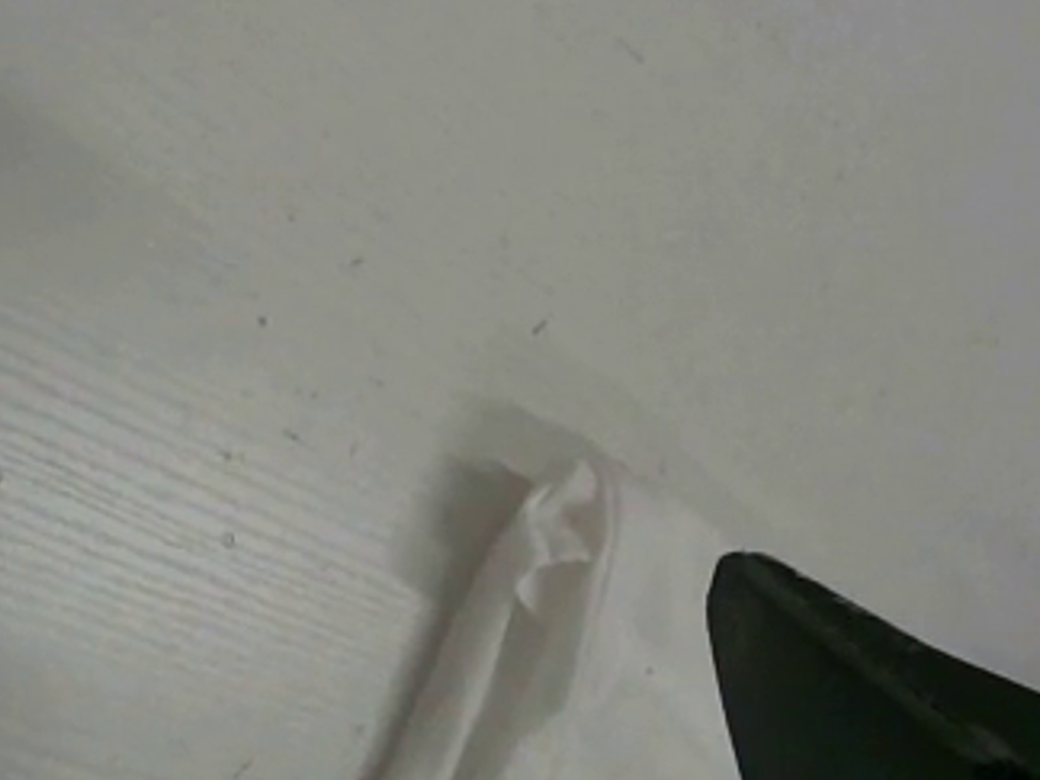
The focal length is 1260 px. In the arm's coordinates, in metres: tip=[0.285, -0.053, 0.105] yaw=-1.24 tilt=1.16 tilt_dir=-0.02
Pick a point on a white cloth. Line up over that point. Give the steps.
White cloth: pixel (556, 778)
Spot straight below the gripper: (32, 604)
Gap right in the picture ≈ 0.116 m
Gap up in the picture ≈ -0.038 m
Picture right, in the arm's axes = (cos(yaw), sin(yaw)) = (cos(-1.24), sin(-1.24)) = (0.325, -0.946)
Picture up, in the arm's axes = (-sin(yaw), cos(yaw)) = (0.946, 0.325)
Move = gap right × picture right + gap up × picture up = 0.116 × (0.325, -0.946) + (-0.038) × (0.946, 0.325) = (0.002, -0.122) m
Goal = tip + move = (0.285, -0.053) + (0.002, -0.122) = (0.287, -0.175) m
Distance to move = √(0.002² + (-0.122)²) = 0.122 m
Lined up to begin with (within 0.02 m)? 0.122 ≥ 0.02, so no
